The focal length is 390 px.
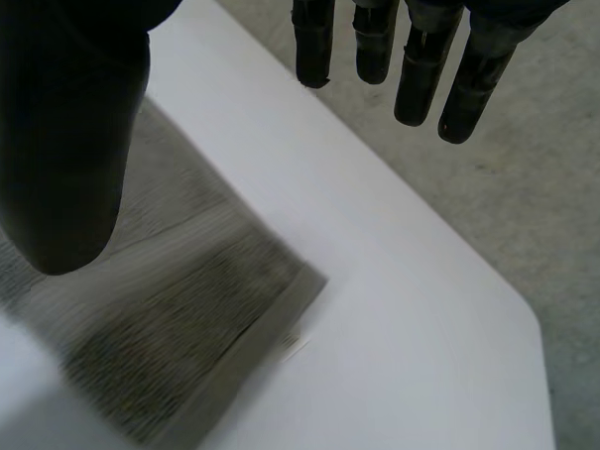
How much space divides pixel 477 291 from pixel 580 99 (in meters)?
0.298

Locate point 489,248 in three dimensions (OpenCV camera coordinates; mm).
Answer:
(313, 38, 645)

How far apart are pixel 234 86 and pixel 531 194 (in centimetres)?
46.7

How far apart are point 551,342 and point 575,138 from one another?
13.24 inches

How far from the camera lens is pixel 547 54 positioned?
0.528 m

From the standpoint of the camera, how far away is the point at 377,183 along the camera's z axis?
60.0cm

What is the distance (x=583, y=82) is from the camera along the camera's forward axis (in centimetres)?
52.1

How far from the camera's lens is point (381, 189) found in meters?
0.594

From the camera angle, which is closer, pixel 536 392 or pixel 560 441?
pixel 536 392

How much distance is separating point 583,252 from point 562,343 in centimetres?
16.4

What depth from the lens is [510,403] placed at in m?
0.411

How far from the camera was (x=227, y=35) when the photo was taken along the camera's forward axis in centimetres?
64.0

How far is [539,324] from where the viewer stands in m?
0.650

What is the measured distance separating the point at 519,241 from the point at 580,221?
0.086 m

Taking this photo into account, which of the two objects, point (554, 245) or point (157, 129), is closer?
point (157, 129)

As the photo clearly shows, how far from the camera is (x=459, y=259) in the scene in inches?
23.69

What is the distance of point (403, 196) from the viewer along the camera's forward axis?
62.6 cm

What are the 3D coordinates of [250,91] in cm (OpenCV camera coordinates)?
(-6.9, -18.4, 53.7)

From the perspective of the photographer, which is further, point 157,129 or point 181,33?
point 181,33

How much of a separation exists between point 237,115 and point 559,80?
1.450 feet

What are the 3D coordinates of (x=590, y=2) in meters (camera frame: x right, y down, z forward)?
(0.369, -0.283, 0.493)
